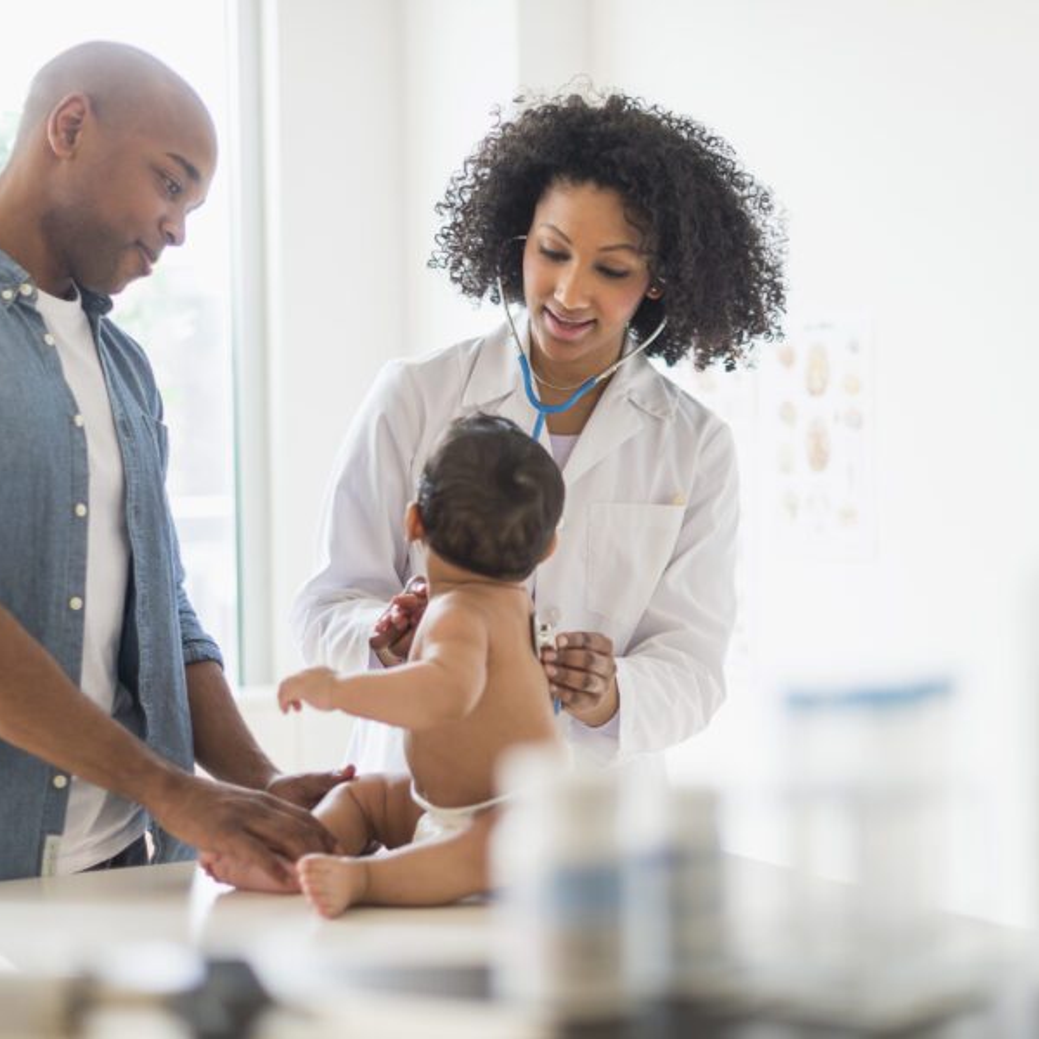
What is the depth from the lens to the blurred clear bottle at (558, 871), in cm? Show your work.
Opposite edges: (552, 749), (560, 1026)
Actual span parallel to the image plane ≈ 15.0 cm
Span in the image = √((560 − 552)² + (1026 − 749)²) = 277 px
Focal length ≈ 1700 px
Depth = focal length × actual span ÷ span in the image = 1700 × 15.0 ÷ 277 = 92.1 cm
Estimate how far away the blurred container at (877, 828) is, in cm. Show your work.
Opposite edges: (866, 684), (877, 1015)
Actual span parallel to the image plane ≈ 17.9 cm
Span in the image = √((877 − 866)² + (1015 − 684)²) = 331 px
Depth = focal length × actual span ÷ span in the image = 1700 × 17.9 ÷ 331 = 91.9 cm
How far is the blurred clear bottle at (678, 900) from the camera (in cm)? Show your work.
Opposite edges: (675, 785), (682, 1000)
Actual span parallel to the image plane ≈ 12.1 cm
Span in the image = √((682 − 675)² + (1000 − 785)²) = 215 px
Depth = focal length × actual span ÷ span in the image = 1700 × 12.1 ÷ 215 = 95.7 cm
